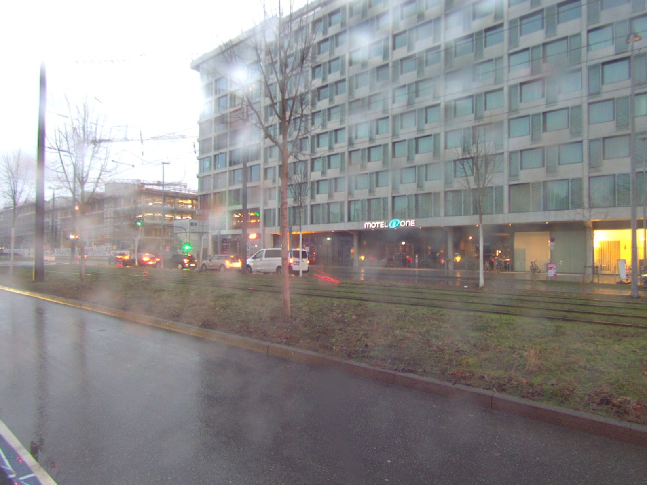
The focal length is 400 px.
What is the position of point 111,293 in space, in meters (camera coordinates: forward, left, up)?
(13.12, 6.97, -1.63)

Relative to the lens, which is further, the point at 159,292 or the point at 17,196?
the point at 17,196

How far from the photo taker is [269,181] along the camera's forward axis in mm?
54809

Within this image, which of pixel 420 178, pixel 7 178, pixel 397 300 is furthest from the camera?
pixel 420 178

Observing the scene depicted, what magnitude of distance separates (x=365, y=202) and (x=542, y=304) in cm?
3494

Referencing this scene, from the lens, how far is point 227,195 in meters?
64.0

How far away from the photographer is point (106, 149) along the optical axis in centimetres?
1446

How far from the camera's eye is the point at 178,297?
11.9 metres

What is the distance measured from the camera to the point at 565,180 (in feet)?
107

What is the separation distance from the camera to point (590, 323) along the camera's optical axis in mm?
7293

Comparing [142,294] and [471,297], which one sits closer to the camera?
[471,297]

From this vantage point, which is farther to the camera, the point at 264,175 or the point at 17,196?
the point at 264,175

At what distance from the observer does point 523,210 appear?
3455cm

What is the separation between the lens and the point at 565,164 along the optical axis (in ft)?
107

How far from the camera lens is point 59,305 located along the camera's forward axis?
1068cm

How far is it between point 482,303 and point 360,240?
3781cm

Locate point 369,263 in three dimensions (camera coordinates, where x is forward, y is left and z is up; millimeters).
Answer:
(56973, -6459, -2918)

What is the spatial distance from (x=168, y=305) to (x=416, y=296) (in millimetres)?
6911

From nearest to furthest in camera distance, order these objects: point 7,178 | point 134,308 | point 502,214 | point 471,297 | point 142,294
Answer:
point 134,308 < point 471,297 < point 142,294 < point 7,178 < point 502,214

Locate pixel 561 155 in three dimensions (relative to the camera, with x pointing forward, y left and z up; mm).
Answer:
(32958, -19202, 6792)

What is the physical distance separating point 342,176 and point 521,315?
39.4m

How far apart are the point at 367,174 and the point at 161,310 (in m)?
37.9

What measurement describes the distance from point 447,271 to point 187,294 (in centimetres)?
3101
